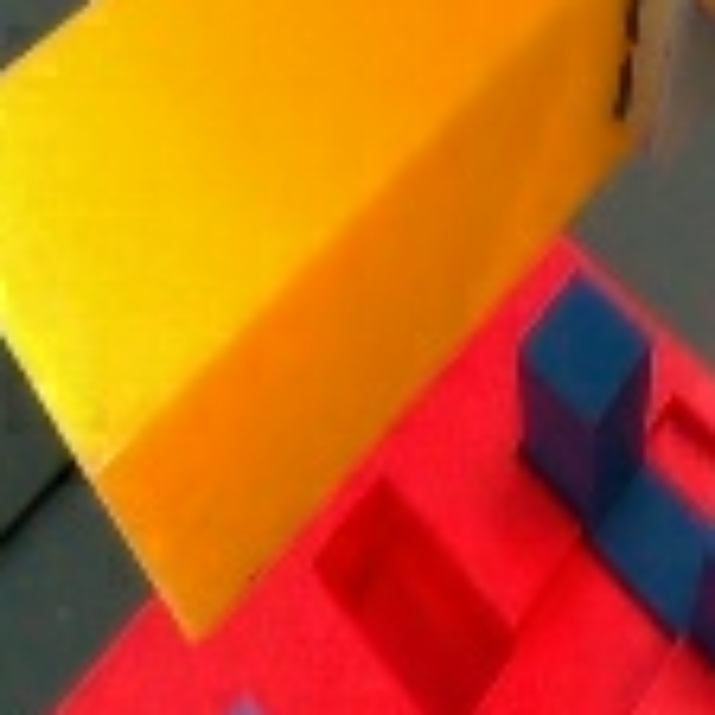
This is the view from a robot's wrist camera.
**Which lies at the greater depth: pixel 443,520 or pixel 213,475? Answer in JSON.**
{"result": "pixel 443,520"}

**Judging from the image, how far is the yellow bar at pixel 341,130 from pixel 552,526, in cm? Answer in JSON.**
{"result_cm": 24.2}

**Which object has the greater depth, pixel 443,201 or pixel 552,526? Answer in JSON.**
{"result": "pixel 552,526"}

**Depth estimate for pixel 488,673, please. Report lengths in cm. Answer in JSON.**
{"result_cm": 36.0}

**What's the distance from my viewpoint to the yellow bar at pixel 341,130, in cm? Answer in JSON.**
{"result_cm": 11.1}

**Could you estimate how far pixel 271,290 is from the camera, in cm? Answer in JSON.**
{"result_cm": 10.4}

